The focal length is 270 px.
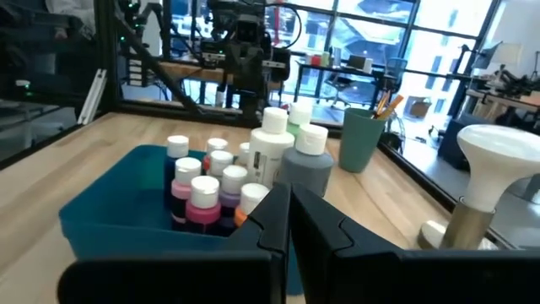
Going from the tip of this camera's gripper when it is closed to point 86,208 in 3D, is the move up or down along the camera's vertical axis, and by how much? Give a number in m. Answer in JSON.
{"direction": "down", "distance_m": 0.040}

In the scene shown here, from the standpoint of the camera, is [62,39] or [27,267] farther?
[62,39]

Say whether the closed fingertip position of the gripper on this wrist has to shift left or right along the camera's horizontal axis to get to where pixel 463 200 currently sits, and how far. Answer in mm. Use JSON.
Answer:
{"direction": "right", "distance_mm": 242}

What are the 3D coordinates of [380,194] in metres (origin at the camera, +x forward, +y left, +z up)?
(0.512, -0.210, -0.082)

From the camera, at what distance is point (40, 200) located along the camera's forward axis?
0.35 metres

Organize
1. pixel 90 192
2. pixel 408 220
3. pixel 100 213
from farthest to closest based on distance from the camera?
1. pixel 408 220
2. pixel 100 213
3. pixel 90 192

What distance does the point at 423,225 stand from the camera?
0.40 m

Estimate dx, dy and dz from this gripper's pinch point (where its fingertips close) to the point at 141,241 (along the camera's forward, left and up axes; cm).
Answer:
(13.1, 12.2, -6.1)

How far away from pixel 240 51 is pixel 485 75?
464.3 centimetres

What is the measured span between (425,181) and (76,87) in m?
0.89

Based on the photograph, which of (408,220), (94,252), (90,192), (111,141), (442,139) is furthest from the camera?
(442,139)

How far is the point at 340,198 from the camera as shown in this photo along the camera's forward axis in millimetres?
473

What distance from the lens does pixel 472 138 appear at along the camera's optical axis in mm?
313

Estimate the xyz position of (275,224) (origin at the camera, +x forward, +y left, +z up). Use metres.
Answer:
(0.071, -0.002, -0.019)

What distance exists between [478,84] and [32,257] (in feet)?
16.55

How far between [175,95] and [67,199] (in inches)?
16.20

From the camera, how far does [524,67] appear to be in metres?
3.85

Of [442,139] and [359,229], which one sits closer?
[359,229]

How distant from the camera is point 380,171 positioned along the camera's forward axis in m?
0.62

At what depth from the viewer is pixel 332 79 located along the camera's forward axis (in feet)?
17.13

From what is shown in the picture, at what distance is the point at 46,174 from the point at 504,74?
474.2 centimetres

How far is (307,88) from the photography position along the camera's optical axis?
17.268 feet

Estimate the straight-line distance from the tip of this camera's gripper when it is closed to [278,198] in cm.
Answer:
2.2

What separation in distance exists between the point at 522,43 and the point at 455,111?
1201 millimetres

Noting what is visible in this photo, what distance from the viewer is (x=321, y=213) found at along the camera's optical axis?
0.255 ft

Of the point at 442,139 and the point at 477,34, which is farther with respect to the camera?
the point at 477,34

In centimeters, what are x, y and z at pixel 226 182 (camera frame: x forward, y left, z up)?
(28.7, 4.3, -3.3)
